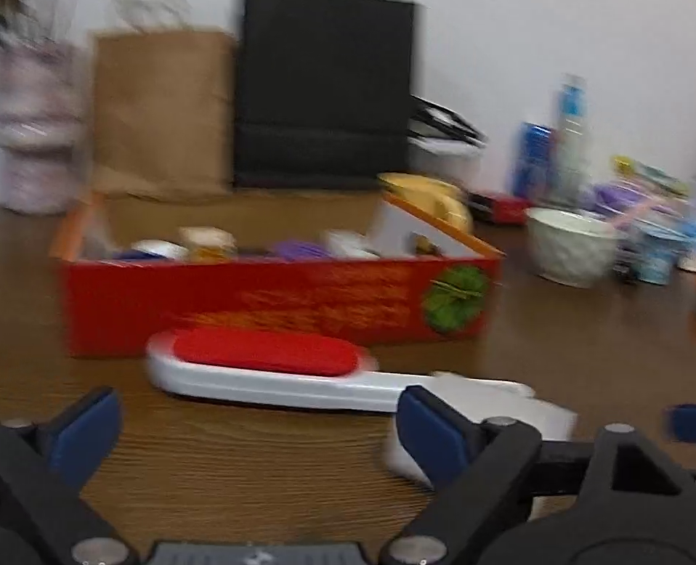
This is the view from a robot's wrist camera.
Operator: Give me the range from the camera to the spot at (178, 99). (Unit: centimetres) A rough figure will do.
Robot: 70 centimetres
Operator: How much distance separates the camera from the spot at (312, 157)? (Unit: centimetres) A rough figure will do.
Robot: 73 centimetres
Operator: Which of the spot at (160, 434) or the spot at (516, 366) is the shorter distance from the camera?
Robot: the spot at (160, 434)
Operator: How far off is the spot at (322, 19) from whoever took this picture? (Unit: centimetres) A rough figure will do.
Robot: 67 centimetres
